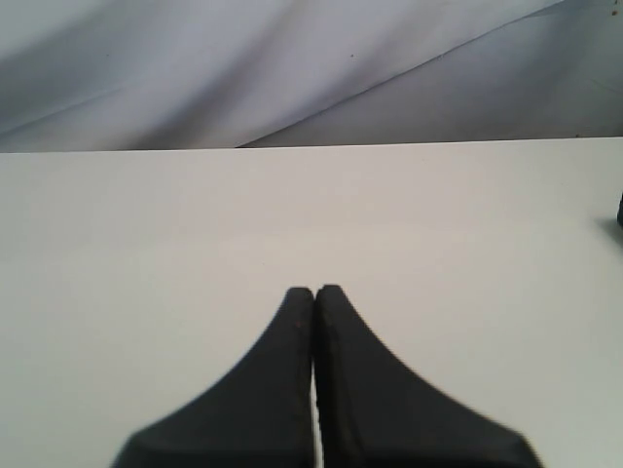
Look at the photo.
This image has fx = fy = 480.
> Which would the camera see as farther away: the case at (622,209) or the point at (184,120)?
The point at (184,120)
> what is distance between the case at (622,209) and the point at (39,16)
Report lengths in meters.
0.909 m
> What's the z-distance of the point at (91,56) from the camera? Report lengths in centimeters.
86.7 cm
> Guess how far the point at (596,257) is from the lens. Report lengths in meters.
0.463 m
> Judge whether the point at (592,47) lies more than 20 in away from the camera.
Yep
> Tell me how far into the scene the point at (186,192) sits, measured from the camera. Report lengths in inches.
22.7 in
